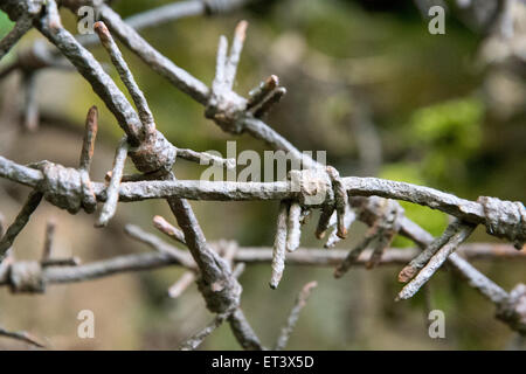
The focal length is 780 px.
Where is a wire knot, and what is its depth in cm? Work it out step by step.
Pixel: (67, 187)
Endpoints: (33, 164), (95, 207)
Size in the image = √((95 − 33)² + (207 − 164)²) = 75 px
Real size ≈ 1.5 cm
Distance = focal length × real size ÷ size in the image = 780 × 1.5 ÷ 75 = 15.6 cm
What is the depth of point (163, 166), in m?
0.171
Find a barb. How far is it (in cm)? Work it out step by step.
Pixel: (126, 78)
Endpoints: (98, 21), (153, 134)
Size in the image = √((153 − 98)² + (134 − 21)²) = 126 px
Real size ≈ 2.6 cm
Distance = focal length × real size ÷ size in the image = 780 × 2.6 ÷ 126 = 16.1 cm
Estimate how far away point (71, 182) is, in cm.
16.0
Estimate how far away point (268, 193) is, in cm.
16.9
